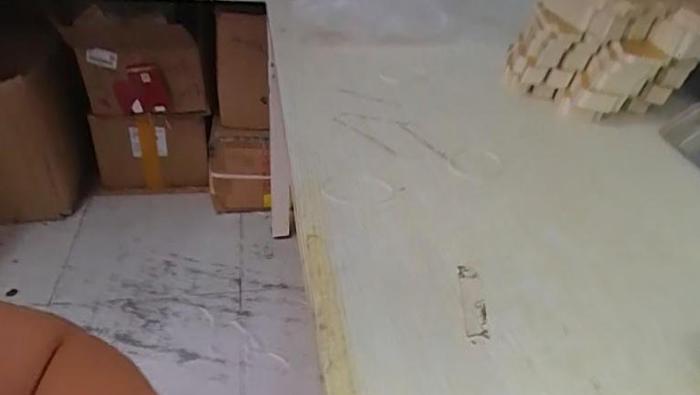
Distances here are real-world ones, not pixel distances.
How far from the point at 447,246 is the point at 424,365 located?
0.116m

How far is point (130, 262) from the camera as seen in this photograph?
1.400m

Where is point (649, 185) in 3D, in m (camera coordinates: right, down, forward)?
(0.298, -0.012, 0.516)

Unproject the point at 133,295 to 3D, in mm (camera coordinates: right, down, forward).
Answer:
(-542, 245, 1307)

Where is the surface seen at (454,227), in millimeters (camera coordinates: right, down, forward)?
(87, 25, 437)

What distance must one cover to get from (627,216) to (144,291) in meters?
1.155

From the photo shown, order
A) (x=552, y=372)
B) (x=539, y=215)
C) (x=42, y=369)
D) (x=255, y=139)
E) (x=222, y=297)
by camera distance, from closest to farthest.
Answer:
(x=42, y=369), (x=552, y=372), (x=539, y=215), (x=222, y=297), (x=255, y=139)

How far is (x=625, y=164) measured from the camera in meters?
0.552

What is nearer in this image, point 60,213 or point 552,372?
point 552,372

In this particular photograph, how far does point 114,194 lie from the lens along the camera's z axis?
1.700 meters

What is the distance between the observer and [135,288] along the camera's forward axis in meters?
1.319

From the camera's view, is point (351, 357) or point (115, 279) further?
point (115, 279)

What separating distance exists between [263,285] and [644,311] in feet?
3.613

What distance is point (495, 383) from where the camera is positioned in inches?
12.49

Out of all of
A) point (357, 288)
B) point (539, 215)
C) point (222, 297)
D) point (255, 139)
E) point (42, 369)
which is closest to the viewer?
point (42, 369)

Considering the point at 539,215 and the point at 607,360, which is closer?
the point at 607,360

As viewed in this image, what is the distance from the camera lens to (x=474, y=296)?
0.373m

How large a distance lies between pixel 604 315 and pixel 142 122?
142.6 centimetres

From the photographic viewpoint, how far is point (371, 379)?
0.312 m

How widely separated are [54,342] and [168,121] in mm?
1348

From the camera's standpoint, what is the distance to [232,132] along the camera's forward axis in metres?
1.469

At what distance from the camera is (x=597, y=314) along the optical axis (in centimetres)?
36.4

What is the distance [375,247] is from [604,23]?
0.394m
